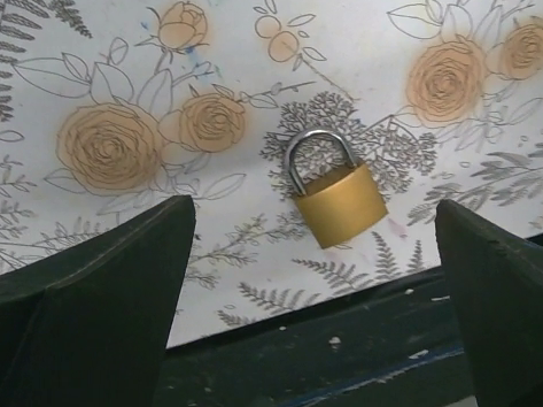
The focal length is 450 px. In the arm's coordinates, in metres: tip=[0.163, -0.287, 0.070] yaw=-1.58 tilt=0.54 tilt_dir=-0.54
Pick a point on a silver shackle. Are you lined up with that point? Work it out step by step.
Silver shackle: pixel (288, 163)
Where the gripper would land: (278, 145)
Gap right in the picture ≈ 0.004 m
Gap up in the picture ≈ -0.009 m
Picture right, in the arm's axes = (cos(yaw), sin(yaw)) = (cos(-1.58), sin(-1.58)) = (-0.009, -1.000)
Picture up, in the arm's axes = (-sin(yaw), cos(yaw)) = (1.000, -0.009)
Move = gap right * picture right + gap up * picture up = 0.004 * (-0.009, -1.000) + (-0.009) * (1.000, -0.009) = (-0.009, -0.004) m
Target = tip + move = (0.163, -0.287) + (-0.009, -0.004) = (0.154, -0.291) m
Distance to move = sqrt((-0.009)^2 + (-0.004)^2) = 0.010 m
Lined up (within 0.02 m)? 0.010 < 0.02, so yes
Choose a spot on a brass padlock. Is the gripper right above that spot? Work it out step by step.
Brass padlock: pixel (340, 204)
Where the gripper would land: (278, 145)
Gap right in the picture ≈ 0.024 m
Gap up in the picture ≈ -0.025 m
Picture right, in the arm's axes = (cos(yaw), sin(yaw)) = (cos(-1.58), sin(-1.58)) = (-0.009, -1.000)
Picture up, in the arm's axes = (-sin(yaw), cos(yaw)) = (1.000, -0.009)
Move = gap right * picture right + gap up * picture up = 0.024 * (-0.009, -1.000) + (-0.025) * (1.000, -0.009) = (-0.025, -0.024) m
Target = tip + move = (0.163, -0.287) + (-0.025, -0.024) = (0.138, -0.311) m
Distance to move = sqrt((-0.025)^2 + (-0.024)^2) = 0.035 m
Lined up (within 0.02 m)? 0.035 >= 0.02, so no
